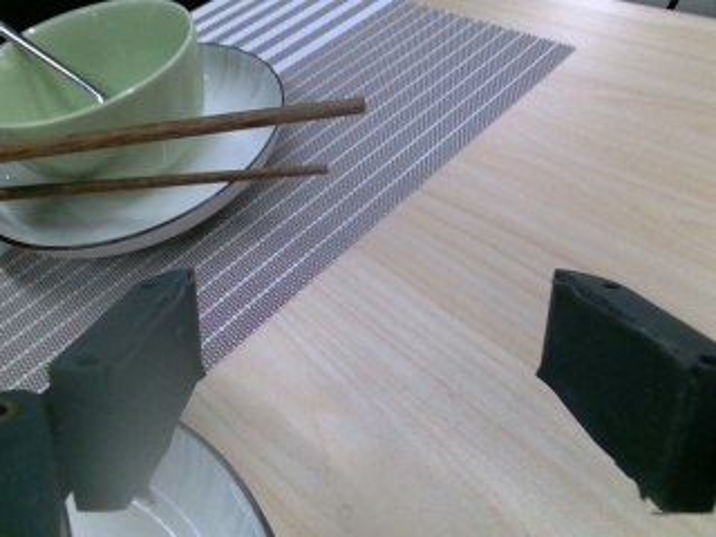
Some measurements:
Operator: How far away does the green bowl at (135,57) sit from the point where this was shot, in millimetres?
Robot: 287 millimetres or so.
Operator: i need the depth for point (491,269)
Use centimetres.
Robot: Roughly 21.9 centimetres from the viewpoint.
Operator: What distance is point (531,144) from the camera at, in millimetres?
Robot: Looks like 267 millimetres.
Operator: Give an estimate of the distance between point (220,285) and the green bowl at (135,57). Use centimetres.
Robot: Roughly 16.4 centimetres.
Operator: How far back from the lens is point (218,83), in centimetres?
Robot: Maybe 30.8 centimetres.
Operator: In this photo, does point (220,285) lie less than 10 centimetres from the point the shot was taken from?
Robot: Nope
